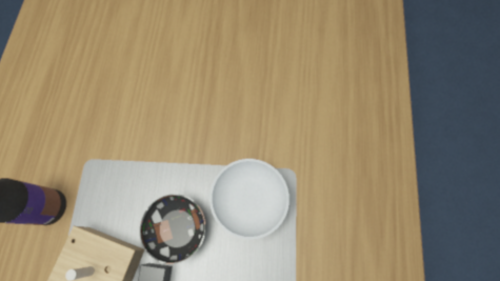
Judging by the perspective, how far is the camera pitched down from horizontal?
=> 72 degrees
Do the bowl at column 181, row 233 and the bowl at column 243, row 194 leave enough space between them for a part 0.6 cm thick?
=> Yes
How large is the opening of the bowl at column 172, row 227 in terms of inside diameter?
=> 8.2 cm
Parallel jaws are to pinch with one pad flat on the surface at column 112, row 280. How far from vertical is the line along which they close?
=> 0 degrees
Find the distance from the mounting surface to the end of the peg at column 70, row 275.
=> 4.0 cm
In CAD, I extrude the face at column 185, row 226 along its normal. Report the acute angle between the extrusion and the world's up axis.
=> 0 degrees
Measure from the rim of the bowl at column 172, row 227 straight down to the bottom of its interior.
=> 2.5 cm
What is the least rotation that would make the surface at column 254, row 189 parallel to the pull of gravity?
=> 90 degrees
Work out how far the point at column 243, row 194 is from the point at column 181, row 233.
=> 9.7 cm
